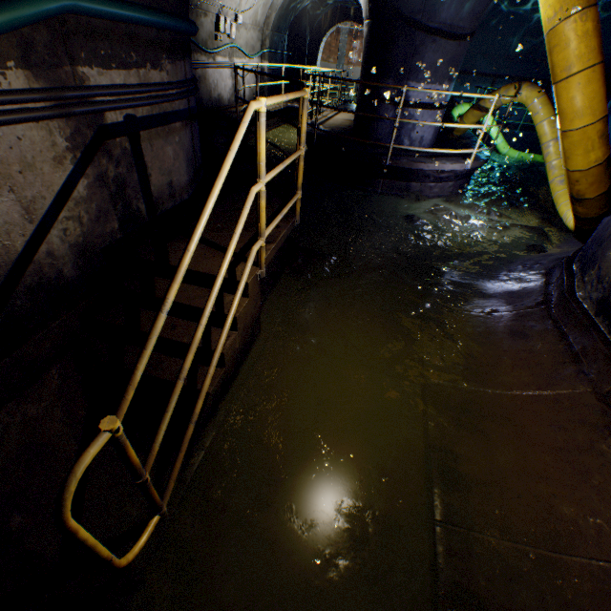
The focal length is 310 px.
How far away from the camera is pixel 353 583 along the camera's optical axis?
1862mm

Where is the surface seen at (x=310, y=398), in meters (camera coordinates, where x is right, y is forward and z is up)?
(0.05, 2.86, -0.87)

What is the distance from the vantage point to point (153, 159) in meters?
3.09

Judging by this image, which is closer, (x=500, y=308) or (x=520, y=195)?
(x=500, y=308)

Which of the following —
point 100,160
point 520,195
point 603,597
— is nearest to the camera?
point 603,597

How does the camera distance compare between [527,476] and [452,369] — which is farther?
[452,369]

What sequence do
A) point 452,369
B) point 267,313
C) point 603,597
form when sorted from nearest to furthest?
point 603,597, point 452,369, point 267,313

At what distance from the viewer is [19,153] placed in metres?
1.95

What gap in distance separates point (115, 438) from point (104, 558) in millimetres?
620

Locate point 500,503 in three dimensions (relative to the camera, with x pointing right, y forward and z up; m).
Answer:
(1.37, 2.14, -1.39)

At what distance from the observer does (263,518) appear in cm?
208

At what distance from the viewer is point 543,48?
11.5m

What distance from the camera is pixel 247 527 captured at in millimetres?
2037

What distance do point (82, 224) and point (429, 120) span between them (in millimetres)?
7619

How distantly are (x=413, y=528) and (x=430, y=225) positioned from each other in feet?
16.4

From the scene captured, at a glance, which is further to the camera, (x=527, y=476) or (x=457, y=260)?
(x=457, y=260)

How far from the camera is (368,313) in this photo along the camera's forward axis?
12.8ft

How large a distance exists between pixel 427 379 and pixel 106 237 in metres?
3.28

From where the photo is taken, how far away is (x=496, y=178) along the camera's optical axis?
9.16 metres

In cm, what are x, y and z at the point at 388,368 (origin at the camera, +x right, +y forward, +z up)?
(87, 323, -66)

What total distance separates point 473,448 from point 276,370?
182cm

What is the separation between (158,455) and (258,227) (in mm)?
1832

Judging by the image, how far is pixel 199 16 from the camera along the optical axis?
26.5 ft
